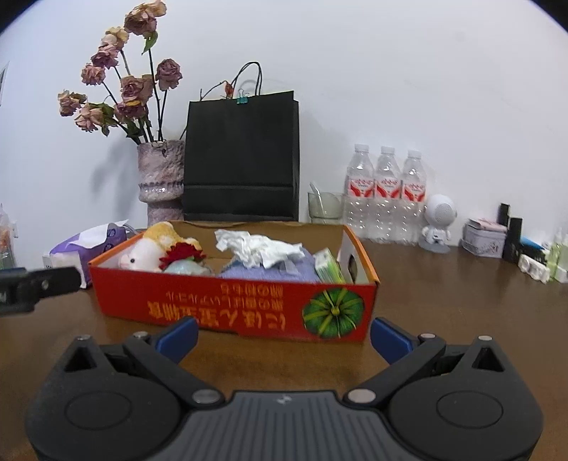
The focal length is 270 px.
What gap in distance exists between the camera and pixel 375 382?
0.192 ft

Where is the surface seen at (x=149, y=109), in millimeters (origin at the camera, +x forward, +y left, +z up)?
(631, 379, 354)

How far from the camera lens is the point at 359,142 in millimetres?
594

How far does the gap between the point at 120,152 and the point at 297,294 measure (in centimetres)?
77.8

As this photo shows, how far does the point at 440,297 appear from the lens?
0.339 meters

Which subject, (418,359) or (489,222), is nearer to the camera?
(418,359)

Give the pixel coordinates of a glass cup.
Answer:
(325, 207)

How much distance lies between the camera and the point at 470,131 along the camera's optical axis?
0.525 m

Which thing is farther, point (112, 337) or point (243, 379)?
point (112, 337)

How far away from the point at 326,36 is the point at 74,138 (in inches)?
36.27

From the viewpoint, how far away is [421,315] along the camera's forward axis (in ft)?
0.969

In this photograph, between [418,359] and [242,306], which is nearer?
[418,359]

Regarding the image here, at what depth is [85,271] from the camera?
1.092 ft

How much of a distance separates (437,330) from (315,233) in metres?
0.257

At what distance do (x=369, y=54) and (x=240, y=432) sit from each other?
2.368ft

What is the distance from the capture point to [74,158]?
745mm

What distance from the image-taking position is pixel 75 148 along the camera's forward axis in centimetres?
73.5

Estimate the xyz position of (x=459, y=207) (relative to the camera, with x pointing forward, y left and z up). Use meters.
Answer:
(0.581, -0.456, 0.070)
